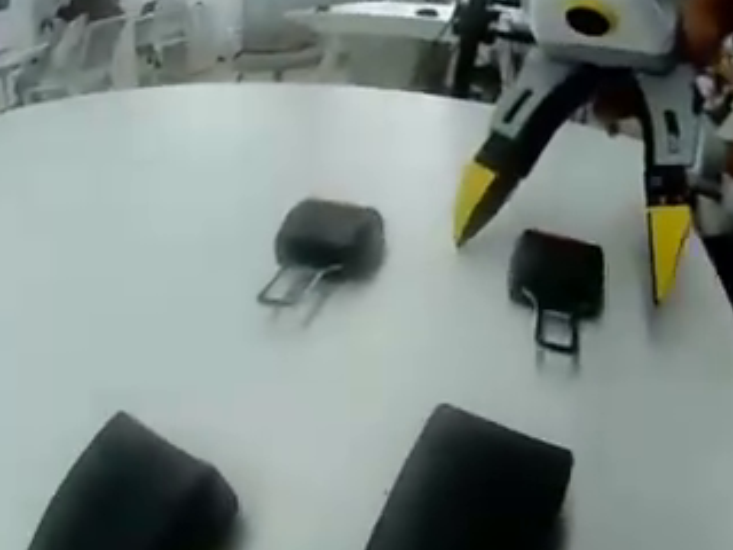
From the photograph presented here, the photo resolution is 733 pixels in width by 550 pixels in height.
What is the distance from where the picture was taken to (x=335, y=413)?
19.2cm

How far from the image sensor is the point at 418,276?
0.896ft

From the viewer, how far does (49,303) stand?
0.252 metres

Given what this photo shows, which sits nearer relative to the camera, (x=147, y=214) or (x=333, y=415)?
(x=333, y=415)

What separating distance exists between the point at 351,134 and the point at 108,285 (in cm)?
29.0

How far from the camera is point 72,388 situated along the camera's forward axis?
0.651 ft

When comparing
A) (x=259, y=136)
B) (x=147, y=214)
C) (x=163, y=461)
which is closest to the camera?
(x=163, y=461)

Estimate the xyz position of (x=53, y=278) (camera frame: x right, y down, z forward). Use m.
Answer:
(-0.207, -0.007, 0.273)

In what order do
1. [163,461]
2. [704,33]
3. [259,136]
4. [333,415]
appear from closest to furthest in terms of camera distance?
1. [163,461]
2. [333,415]
3. [704,33]
4. [259,136]

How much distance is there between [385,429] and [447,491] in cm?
5.7

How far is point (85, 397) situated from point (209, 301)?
0.084 metres

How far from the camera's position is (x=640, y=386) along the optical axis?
20.5cm

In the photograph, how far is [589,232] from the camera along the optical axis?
0.329 m

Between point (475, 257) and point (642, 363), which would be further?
point (475, 257)

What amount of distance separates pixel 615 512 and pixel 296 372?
146 millimetres

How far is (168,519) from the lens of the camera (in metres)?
0.125

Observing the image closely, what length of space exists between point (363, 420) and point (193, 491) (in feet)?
0.254

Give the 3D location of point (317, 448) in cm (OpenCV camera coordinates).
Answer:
(-2.0, 6.5, 17.8)

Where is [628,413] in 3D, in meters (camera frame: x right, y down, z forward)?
(0.119, 0.061, 0.191)

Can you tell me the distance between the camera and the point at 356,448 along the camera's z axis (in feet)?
0.585

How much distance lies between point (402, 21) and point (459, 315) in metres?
2.008

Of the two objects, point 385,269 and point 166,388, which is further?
point 385,269

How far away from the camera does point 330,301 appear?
0.253m
